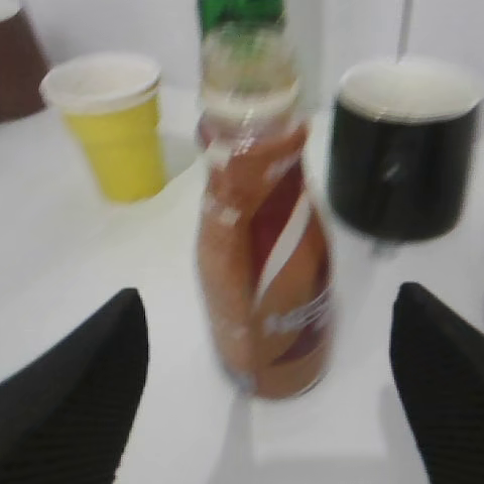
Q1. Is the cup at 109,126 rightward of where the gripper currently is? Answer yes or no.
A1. no

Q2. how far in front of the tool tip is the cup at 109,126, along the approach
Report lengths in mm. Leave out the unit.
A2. 238

